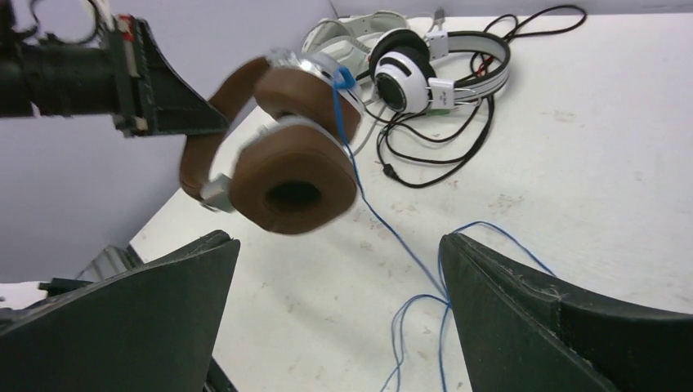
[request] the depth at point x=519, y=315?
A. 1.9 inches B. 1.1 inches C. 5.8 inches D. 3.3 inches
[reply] D
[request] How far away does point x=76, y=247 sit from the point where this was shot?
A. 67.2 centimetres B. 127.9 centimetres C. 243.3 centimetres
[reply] A
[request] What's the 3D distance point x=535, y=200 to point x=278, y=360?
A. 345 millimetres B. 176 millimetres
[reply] A
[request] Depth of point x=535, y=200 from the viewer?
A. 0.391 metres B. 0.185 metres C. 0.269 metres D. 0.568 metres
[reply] A
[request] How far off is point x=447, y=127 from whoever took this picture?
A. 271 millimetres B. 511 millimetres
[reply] B
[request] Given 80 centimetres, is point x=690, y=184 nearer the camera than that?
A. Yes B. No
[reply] A
